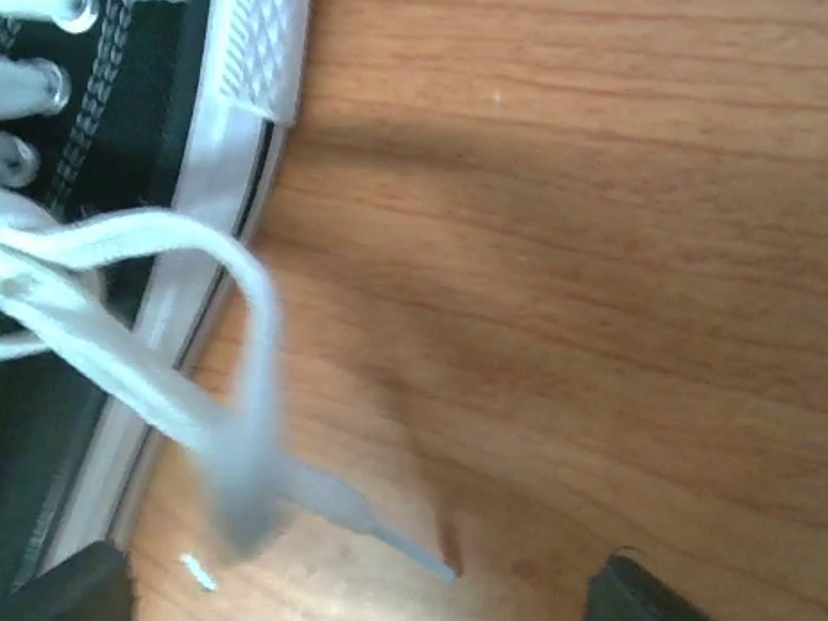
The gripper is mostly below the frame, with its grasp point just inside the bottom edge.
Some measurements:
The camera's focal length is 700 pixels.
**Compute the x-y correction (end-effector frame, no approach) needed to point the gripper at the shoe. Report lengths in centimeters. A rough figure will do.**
Move 5 cm left and 5 cm up to align with the shoe.

